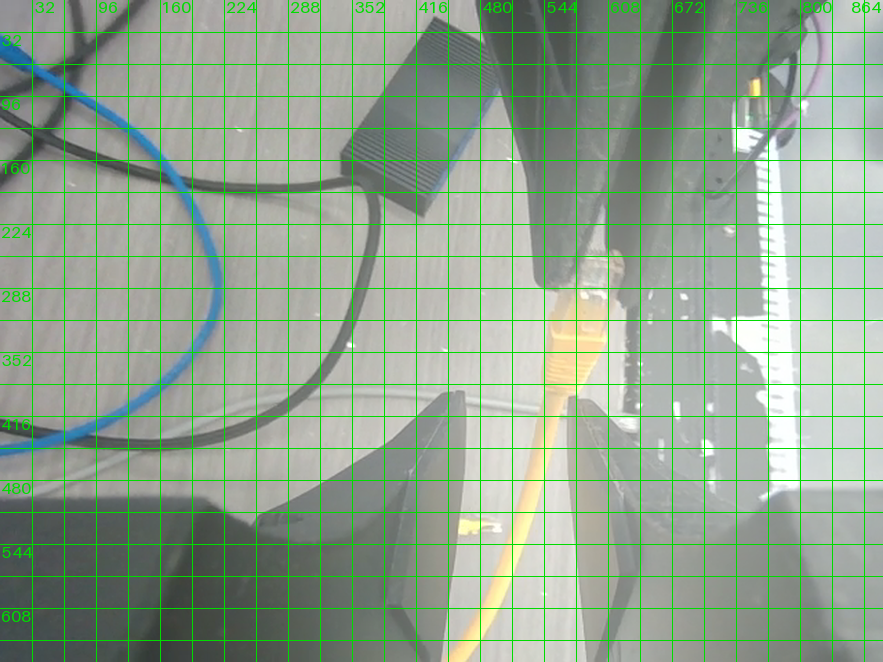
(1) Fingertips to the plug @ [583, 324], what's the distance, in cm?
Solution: about 2.8 centimetres
